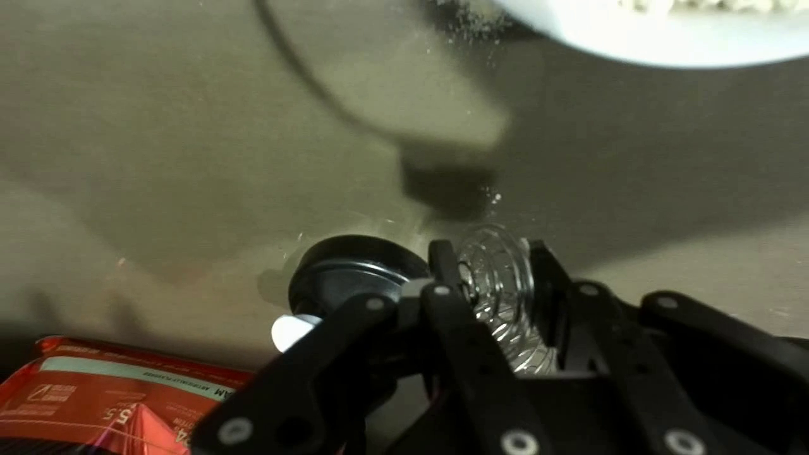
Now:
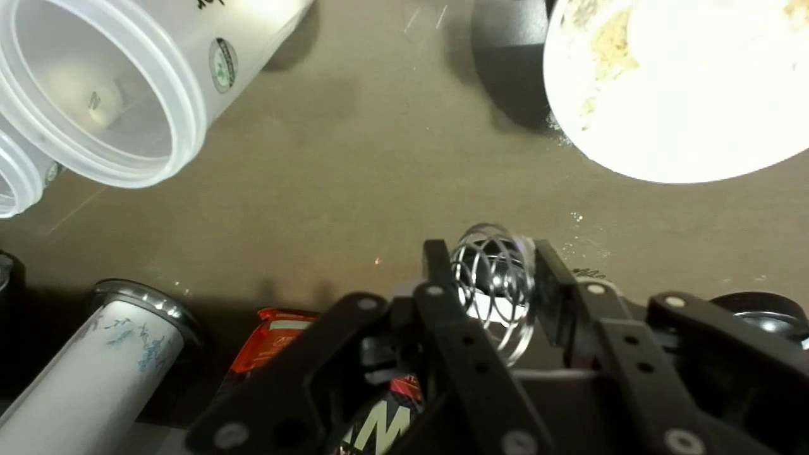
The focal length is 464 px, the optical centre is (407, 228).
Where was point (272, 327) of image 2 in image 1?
[43, 367]
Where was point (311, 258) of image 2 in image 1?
[87, 259]
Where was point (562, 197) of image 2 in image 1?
[464, 156]
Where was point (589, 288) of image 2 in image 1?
on the gripper
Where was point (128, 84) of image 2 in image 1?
out of view
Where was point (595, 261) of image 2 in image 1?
hidden
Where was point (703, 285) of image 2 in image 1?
hidden
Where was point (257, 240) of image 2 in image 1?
out of view
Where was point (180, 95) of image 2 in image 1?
out of view
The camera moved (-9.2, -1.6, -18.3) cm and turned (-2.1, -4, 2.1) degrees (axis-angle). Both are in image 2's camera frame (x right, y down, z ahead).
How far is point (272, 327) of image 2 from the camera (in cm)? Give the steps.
Same point in image 1: (43, 367)
Lens distortion: small
With the camera's turn undone = (43, 367) rotated by (2.1, 4, -2.1) degrees = (101, 354)
Parallax in x = 101 - 272 = -171 px
Pixels from centre = 101 - 407 = -306 px
Depth = (focal length · move right - pixels from centre · move ahead) / parallax = (464 · (-9.2) - (-306) · (-18.3)) / (-171) = (-4268.8 - 5599.8) / (-171) = -9868.6 / (-171) = 57.7 cm
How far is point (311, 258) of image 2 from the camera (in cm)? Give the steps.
Same point in image 1: (87, 259)
Lens distortion: small
With the camera's turn undone = (87, 259) rotated by (2.1, 4, -2.1) degrees = (134, 252)
Parallax in x = 134 - 311 = -177 px
Pixels from centre = 134 - 407 = -273 px
Depth = (focal length · move right - pixels from centre · move ahead) / parallax = (464 · (-9.2) - (-273) · (-18.3)) / (-177) = (-4268.8 - 4995.9) / (-177) = -9264.7 / (-177) = 52.3 cm
